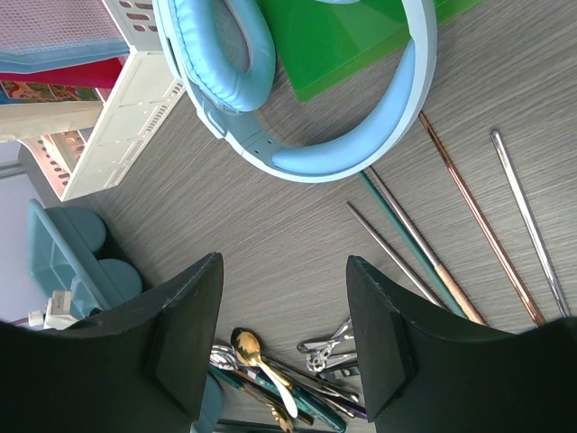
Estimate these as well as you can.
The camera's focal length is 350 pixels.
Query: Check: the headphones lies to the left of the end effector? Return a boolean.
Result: true
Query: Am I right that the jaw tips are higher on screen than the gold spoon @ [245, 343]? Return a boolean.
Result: true
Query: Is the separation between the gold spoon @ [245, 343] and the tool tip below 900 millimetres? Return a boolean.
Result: true
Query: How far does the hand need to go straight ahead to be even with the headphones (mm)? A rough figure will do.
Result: 167
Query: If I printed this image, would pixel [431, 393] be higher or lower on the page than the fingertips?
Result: lower
